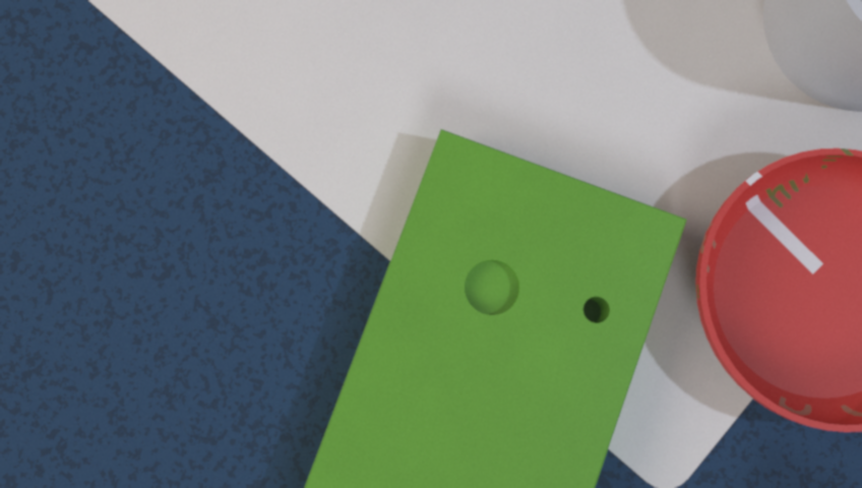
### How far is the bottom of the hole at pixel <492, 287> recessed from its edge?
0.3 cm

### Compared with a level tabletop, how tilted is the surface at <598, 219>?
0°

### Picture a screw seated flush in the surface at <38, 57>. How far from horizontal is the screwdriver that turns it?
90°

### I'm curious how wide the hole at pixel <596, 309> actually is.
0.8 cm

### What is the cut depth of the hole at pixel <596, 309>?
1.3 cm

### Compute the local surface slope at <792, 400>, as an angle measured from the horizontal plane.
46°

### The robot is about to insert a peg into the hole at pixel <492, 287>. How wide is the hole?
1.6 cm

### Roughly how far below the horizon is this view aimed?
83°

